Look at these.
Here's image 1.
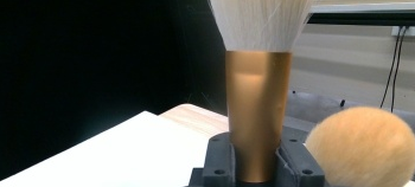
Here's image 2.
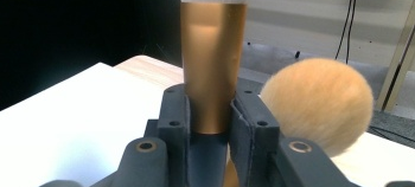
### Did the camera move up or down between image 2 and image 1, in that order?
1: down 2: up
2

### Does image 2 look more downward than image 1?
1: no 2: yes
2

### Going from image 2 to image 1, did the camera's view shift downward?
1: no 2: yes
1

